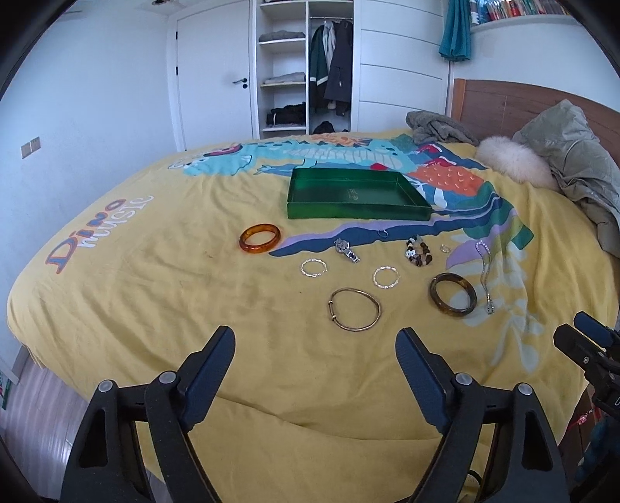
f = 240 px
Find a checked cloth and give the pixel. Not in frame
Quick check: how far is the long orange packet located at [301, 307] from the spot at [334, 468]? Not in frame
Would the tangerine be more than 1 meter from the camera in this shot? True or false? Not in view
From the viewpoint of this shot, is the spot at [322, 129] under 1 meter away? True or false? False
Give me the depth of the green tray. 0.454 meters
